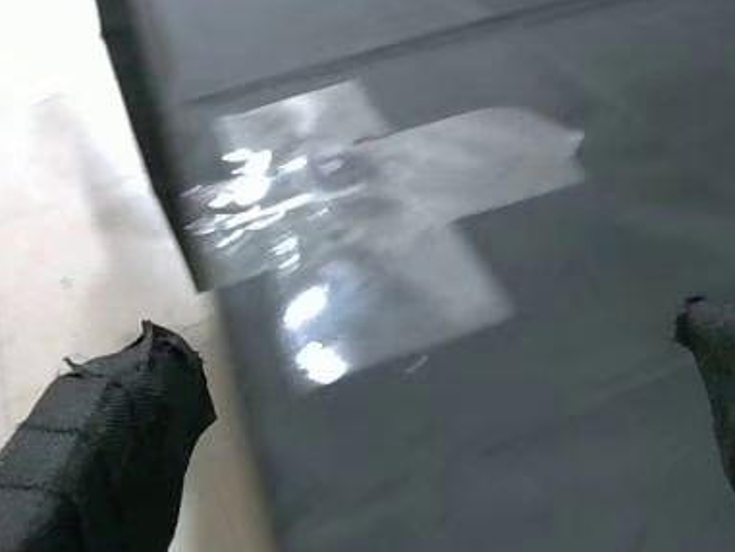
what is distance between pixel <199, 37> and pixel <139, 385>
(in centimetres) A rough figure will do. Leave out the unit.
34
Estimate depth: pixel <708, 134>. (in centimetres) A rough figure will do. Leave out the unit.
26
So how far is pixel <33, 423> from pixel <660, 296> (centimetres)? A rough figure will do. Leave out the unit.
17
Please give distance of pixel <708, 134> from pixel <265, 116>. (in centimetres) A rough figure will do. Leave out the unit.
17
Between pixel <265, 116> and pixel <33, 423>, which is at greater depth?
pixel <265, 116>
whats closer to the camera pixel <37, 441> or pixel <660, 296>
pixel <37, 441>
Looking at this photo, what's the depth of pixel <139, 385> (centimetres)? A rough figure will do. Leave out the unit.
9
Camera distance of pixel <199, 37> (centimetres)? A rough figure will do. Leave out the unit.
39
